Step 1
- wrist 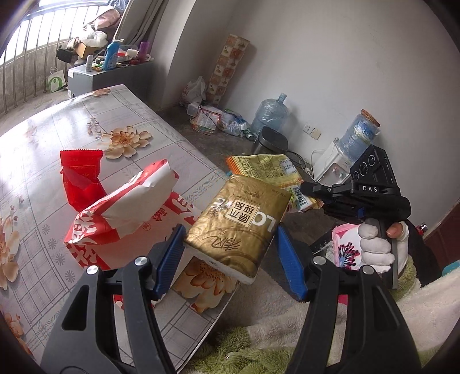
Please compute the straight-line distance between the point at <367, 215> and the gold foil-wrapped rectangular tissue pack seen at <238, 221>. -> approx. 0.20 meters
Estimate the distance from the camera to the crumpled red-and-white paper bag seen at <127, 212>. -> approx. 0.13 meters
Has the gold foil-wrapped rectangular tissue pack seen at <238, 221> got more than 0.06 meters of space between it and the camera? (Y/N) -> Y
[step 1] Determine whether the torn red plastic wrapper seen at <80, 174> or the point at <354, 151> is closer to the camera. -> the torn red plastic wrapper seen at <80, 174>
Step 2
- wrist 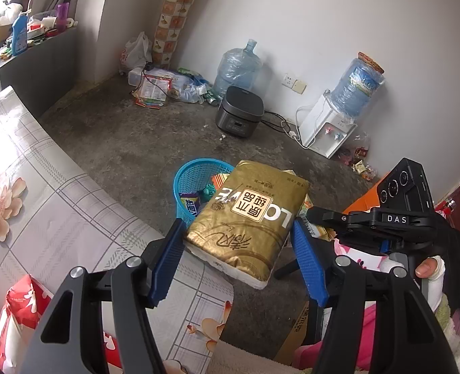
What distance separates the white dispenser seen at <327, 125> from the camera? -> approx. 1.26 meters
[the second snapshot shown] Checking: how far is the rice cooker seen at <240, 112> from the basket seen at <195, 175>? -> approx. 0.51 meters
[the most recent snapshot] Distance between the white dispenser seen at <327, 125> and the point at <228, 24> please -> approx. 1.01 meters
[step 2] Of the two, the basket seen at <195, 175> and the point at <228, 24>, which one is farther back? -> the point at <228, 24>
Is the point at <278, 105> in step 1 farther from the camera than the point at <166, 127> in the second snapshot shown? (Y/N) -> Y
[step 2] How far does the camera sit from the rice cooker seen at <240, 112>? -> approx. 1.02 meters
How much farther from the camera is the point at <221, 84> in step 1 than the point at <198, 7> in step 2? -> 0.42 meters
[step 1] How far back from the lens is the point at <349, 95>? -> approx. 1.20 meters
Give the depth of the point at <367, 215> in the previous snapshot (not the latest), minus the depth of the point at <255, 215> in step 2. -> 0.07 meters
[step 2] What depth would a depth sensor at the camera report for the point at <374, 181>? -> approx. 1.59 meters
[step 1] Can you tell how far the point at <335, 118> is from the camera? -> approx. 1.37 meters
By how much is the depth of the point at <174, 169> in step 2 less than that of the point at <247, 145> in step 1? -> 0.56 meters
